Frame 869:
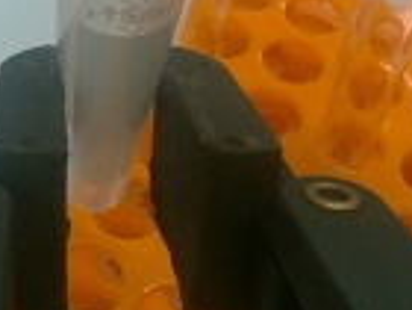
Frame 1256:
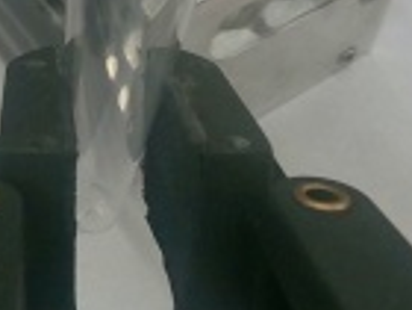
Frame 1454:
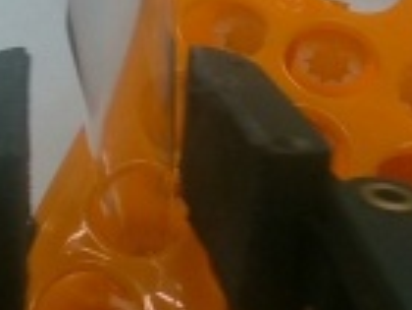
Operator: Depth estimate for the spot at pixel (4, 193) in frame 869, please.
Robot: About 7.2 cm.
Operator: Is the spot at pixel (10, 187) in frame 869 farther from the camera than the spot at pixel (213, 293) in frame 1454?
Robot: No.
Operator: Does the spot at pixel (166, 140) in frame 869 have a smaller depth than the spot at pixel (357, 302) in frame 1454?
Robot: No.
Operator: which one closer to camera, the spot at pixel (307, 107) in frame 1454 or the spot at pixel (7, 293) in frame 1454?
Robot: The spot at pixel (7, 293) in frame 1454.
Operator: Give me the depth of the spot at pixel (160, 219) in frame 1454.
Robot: About 11.6 cm.
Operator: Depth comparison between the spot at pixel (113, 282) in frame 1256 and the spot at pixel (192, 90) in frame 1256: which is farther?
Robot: The spot at pixel (113, 282) in frame 1256.
